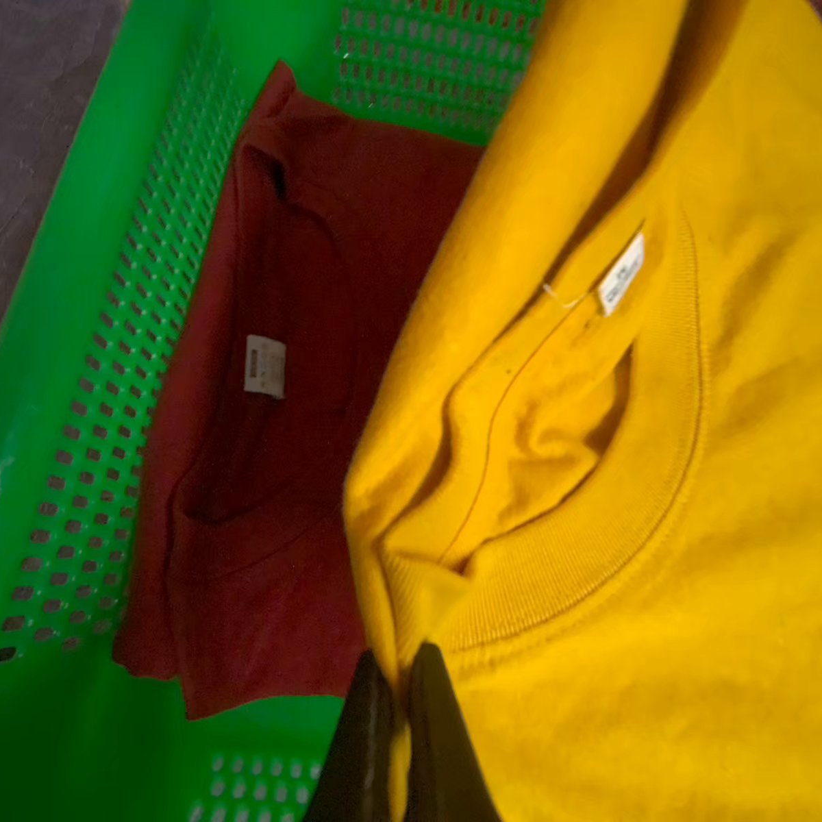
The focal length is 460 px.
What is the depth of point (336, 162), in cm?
25.2
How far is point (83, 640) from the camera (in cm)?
15.1
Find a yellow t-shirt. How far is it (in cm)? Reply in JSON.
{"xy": [657, 506], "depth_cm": 12.1}
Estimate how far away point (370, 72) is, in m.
0.261
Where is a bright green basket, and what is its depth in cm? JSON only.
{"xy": [4, 723], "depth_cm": 12.5}
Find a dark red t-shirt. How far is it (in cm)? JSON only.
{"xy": [342, 192], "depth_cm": 24.5}
